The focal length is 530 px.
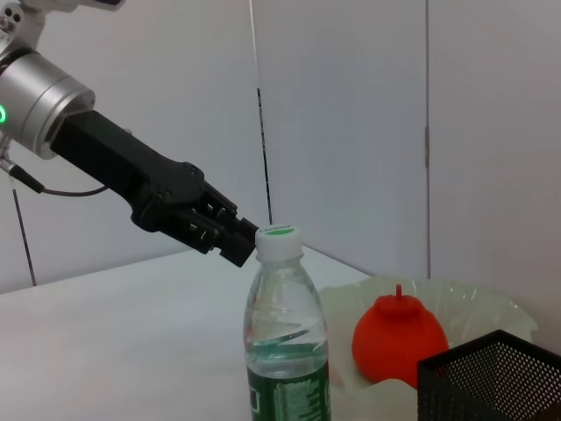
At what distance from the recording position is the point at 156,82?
0.842m

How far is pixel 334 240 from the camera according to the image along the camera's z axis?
81.0 centimetres

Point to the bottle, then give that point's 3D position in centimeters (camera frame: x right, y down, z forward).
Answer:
(286, 341), at (0.0, 8.7, 35.5)

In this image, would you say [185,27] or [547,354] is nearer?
[547,354]

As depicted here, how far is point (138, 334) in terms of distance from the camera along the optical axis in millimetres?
622

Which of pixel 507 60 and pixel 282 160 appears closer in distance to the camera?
pixel 507 60

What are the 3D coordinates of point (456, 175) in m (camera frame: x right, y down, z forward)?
(0.181, -0.038, 0.568)

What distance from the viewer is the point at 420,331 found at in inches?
18.43

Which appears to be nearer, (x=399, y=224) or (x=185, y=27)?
(x=399, y=224)

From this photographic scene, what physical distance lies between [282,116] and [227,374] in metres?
0.471

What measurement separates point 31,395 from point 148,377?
11.0 centimetres

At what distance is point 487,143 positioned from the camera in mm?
525

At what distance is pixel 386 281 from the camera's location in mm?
573

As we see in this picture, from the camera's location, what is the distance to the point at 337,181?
767 mm

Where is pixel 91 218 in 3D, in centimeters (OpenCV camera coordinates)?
(-30.7, 1.1, 84.3)

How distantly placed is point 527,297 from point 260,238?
12.16 inches

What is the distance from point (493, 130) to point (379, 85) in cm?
17.3

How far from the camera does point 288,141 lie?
2.851ft
